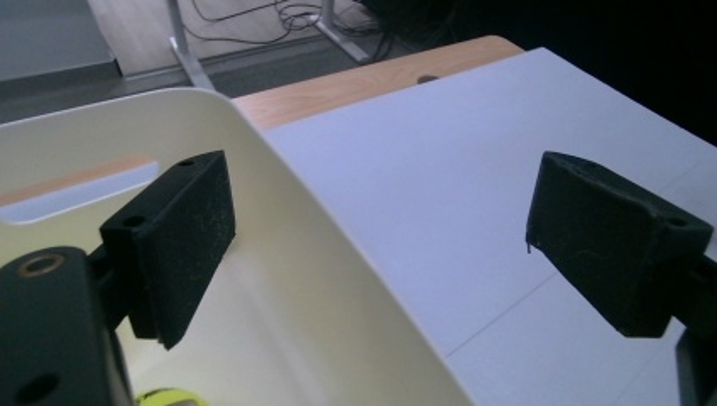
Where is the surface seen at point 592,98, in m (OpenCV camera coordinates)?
(0.363, -0.162, 0.565)

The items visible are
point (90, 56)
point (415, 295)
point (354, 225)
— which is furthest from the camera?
point (90, 56)

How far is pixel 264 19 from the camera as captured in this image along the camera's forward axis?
2.127 metres

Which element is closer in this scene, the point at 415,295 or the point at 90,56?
the point at 415,295

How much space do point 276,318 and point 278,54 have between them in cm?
186.1

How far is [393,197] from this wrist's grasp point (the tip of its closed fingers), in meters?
0.264

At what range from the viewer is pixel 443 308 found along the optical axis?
0.296 meters

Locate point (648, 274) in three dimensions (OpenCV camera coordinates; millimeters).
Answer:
(54, 13, 67)

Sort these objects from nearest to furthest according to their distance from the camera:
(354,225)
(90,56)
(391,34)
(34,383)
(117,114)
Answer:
(34,383) → (117,114) → (354,225) → (90,56) → (391,34)

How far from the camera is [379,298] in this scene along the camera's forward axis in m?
0.154

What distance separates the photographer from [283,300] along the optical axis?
0.897ft

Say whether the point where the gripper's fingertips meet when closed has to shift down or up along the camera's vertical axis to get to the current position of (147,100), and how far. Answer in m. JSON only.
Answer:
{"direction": "up", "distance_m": 0.053}

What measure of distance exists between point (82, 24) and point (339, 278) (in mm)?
1845

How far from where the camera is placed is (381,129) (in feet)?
1.450

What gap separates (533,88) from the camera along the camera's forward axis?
0.559 metres

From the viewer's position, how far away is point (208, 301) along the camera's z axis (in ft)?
0.910

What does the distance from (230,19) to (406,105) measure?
1997mm

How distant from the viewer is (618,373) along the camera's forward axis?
28.2 cm

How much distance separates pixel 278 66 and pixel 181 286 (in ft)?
6.258

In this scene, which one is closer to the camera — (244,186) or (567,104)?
(244,186)

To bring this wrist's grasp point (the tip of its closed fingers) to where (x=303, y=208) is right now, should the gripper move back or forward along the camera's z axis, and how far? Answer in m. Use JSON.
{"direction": "forward", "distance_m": 0.073}

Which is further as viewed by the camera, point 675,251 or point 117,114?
point 117,114

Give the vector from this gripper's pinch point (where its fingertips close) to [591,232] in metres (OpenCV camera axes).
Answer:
(0.046, 0.011, -0.028)

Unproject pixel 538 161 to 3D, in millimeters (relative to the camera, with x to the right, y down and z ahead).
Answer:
(217, -50, 441)

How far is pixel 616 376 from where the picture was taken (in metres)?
0.280

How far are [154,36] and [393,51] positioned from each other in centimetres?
123.7

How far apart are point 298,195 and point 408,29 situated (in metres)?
2.034
